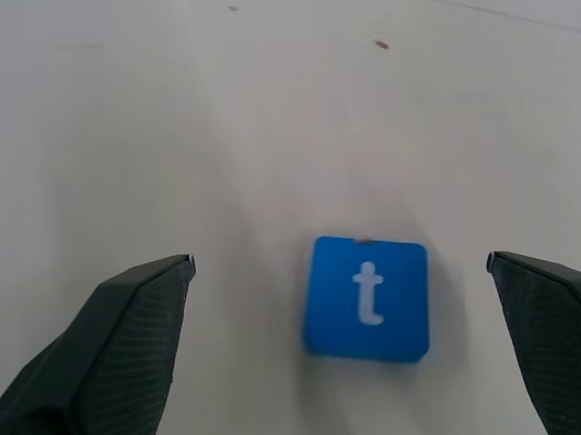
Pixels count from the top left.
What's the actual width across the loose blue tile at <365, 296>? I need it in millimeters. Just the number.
30
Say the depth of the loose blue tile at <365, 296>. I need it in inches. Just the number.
4.3
